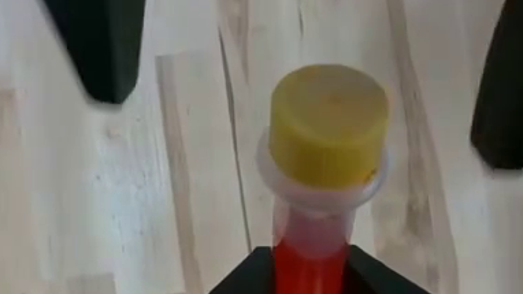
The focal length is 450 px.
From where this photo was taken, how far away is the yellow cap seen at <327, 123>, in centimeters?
5.7 centimeters
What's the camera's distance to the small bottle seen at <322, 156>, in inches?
2.3 inches
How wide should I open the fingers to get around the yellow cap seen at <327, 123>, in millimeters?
15 millimeters
